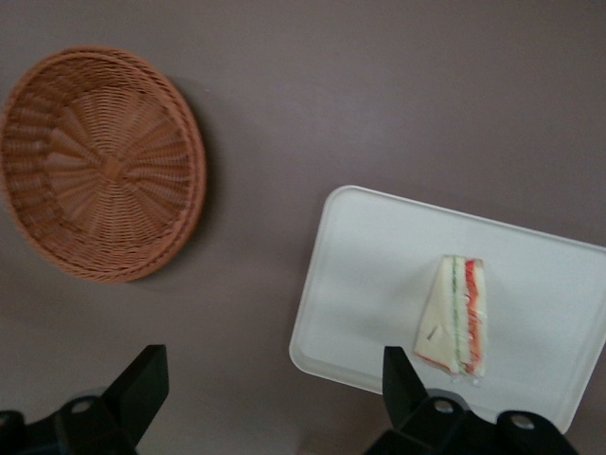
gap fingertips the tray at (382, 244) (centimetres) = 34
